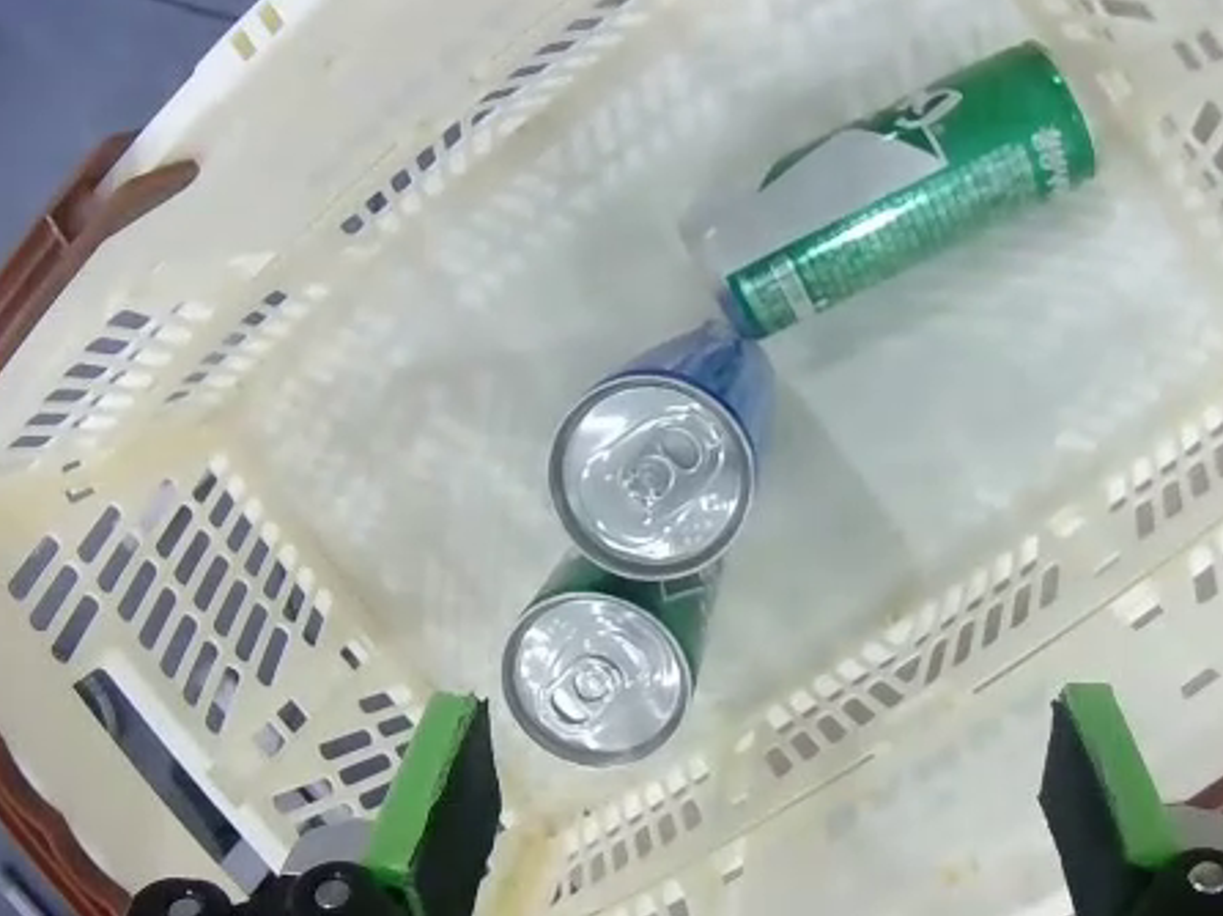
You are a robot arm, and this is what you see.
Prompt: Using pixel coordinates with the origin at the top-left corner, does the green can located at [914, 190] have a larger x value than the blue can located at [656, 467]?
(a) no
(b) yes
Response: (b)

Prompt: For an arm entering from the right edge of the camera's view, which of the blue can located at [656, 467] or the green can located at [914, 190] is first in line?
(a) the blue can
(b) the green can
Response: (b)

Prompt: Cutting away the image from the bottom up, is the green can located at [914, 190] gone before the blue can located at [656, 467]?
(a) yes
(b) no
Response: (b)

